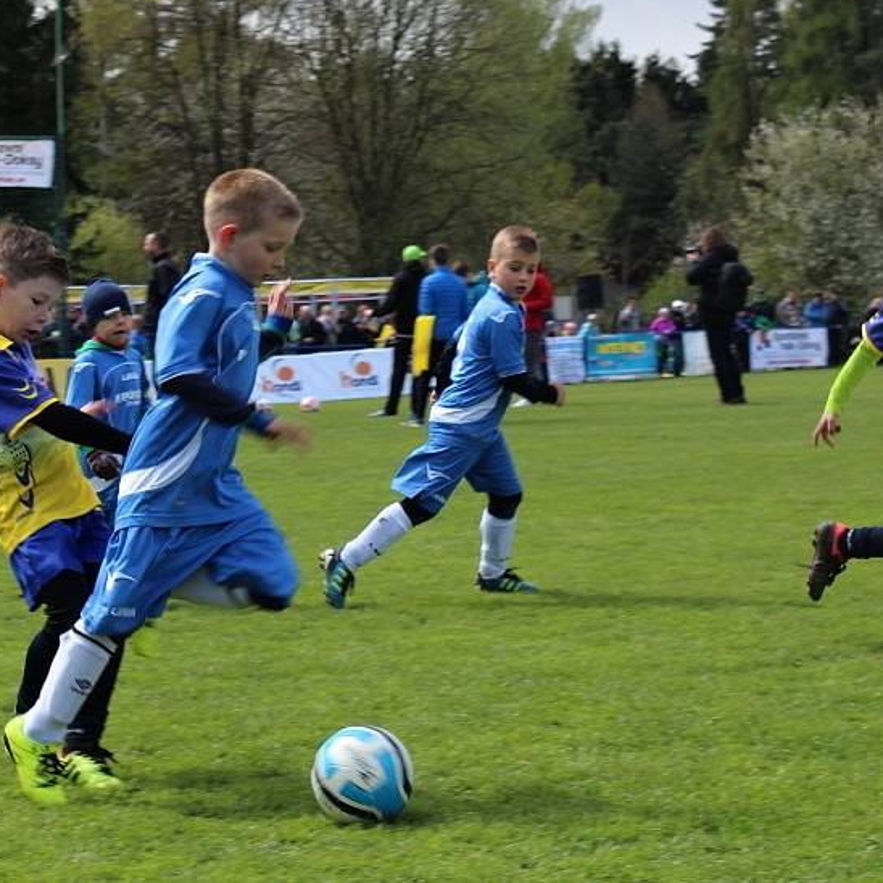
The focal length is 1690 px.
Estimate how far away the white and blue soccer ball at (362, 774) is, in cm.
459.4
